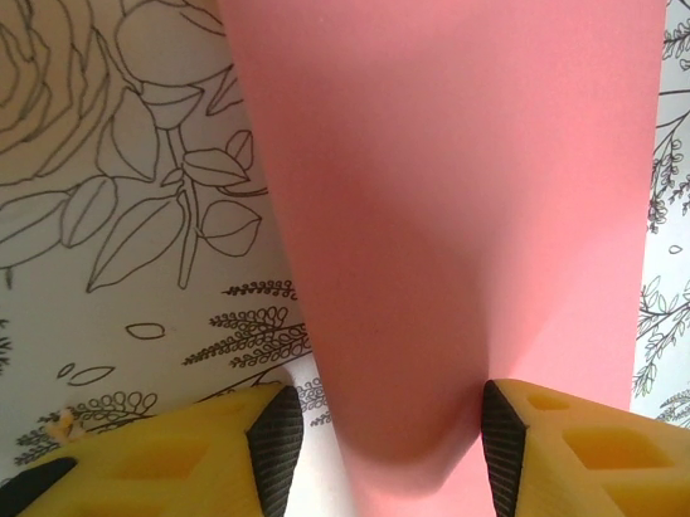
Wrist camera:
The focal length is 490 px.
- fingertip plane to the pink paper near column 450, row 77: 1.0 centimeters
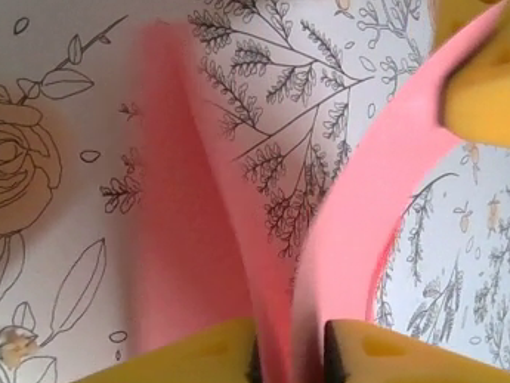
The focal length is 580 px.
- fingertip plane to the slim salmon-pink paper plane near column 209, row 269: 4.9 centimeters
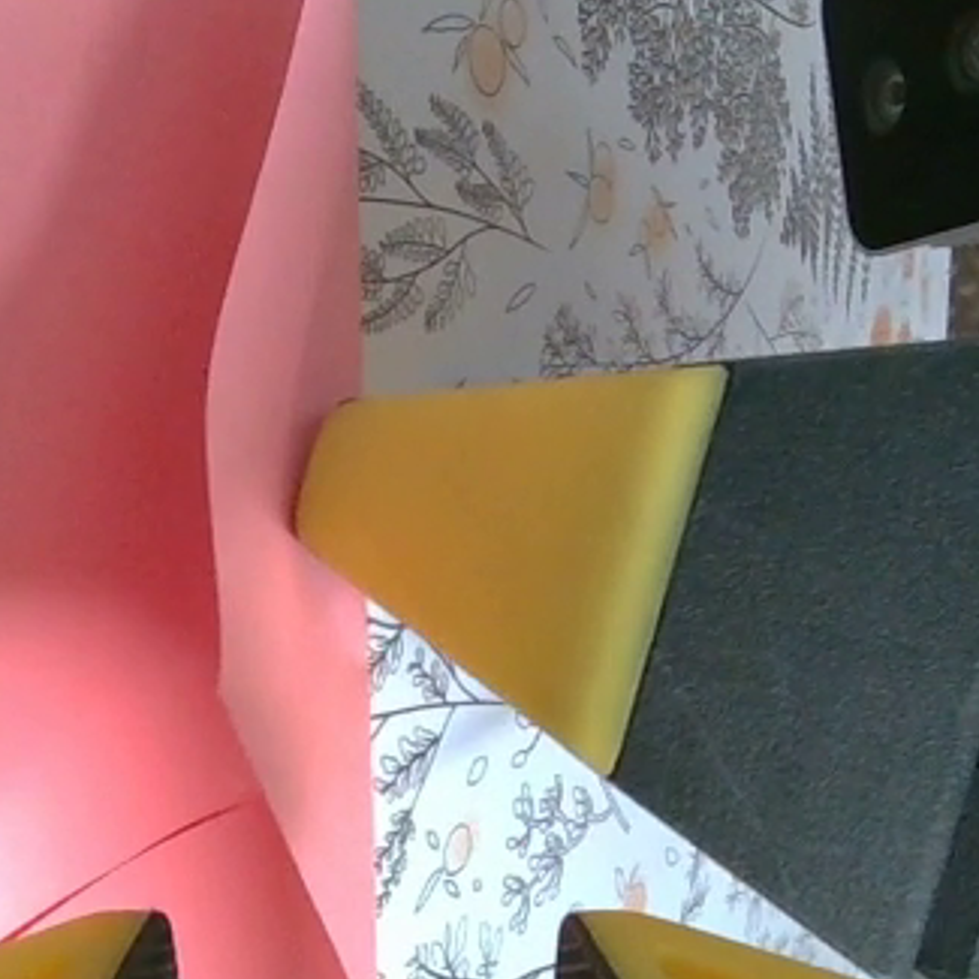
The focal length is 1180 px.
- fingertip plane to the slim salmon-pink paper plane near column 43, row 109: 5.4 centimeters
